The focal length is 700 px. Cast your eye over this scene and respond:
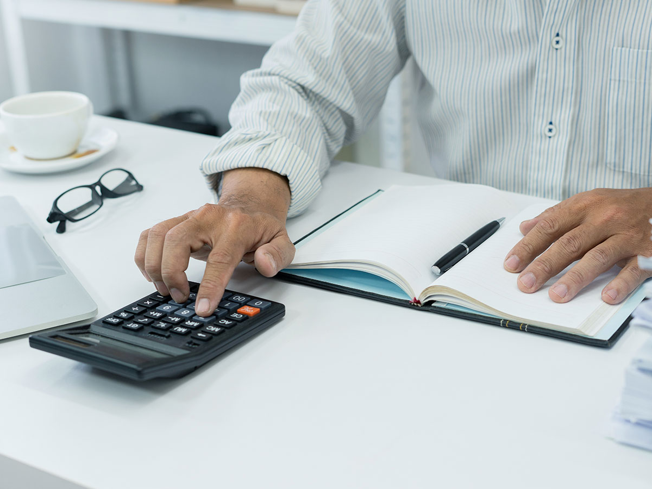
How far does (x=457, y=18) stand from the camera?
100cm

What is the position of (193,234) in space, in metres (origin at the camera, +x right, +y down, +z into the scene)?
(-0.12, -0.01, 0.66)

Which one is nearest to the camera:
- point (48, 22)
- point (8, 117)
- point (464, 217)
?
point (464, 217)

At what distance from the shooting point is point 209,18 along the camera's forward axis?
74.5 inches

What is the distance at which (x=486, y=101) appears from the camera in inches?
39.8

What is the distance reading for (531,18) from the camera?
0.94m

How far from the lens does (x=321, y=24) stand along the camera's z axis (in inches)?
40.8

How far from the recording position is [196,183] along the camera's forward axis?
0.93 meters

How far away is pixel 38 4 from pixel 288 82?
1539 millimetres

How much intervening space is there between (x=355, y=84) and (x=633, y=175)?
16.3 inches

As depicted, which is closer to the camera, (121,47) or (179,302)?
(179,302)

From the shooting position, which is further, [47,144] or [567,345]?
[47,144]

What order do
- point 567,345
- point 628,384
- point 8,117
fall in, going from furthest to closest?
point 8,117, point 567,345, point 628,384

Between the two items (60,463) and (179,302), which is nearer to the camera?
(60,463)

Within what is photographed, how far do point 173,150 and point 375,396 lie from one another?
659mm

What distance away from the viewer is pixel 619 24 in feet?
2.90

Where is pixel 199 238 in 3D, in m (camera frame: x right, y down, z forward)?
(-0.12, -0.01, 0.66)

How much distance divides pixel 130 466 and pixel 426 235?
1.18ft

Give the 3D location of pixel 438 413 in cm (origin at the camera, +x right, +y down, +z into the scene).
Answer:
(8, 12, 48)

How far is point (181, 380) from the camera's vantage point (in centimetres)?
53

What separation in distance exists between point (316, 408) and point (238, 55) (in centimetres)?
221

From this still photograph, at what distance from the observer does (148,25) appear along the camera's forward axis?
1995mm

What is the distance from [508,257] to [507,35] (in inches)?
18.0
